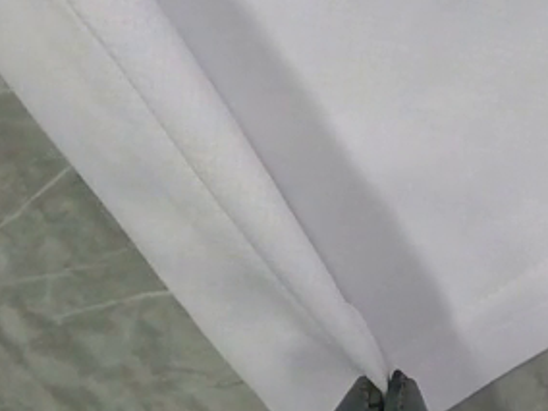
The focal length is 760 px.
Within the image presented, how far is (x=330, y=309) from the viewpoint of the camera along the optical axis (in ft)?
0.544

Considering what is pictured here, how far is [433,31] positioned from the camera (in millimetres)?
160

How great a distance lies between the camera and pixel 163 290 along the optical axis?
17.8 centimetres

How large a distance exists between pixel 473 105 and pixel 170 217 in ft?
0.228

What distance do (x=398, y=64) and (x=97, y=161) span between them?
6.7 cm

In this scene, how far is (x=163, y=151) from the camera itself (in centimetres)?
16.7

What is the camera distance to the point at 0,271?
0.594ft

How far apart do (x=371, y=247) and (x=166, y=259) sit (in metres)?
0.045

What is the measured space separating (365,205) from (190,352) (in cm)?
5.4

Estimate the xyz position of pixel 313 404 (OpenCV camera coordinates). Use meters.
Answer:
(0.009, 0.047, 0.178)

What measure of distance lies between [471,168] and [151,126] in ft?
0.223

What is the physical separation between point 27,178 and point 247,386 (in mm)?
66

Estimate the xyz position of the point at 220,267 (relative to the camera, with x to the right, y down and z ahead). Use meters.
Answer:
(-0.011, 0.014, 0.172)

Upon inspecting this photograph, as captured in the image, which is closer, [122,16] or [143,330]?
[122,16]

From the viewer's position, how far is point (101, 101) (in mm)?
167

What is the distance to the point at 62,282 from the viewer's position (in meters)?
0.180

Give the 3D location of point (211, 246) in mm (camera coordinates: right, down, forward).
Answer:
(-13, 9, 171)

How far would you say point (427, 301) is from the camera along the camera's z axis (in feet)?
0.564

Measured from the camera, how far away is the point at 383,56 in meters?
0.162
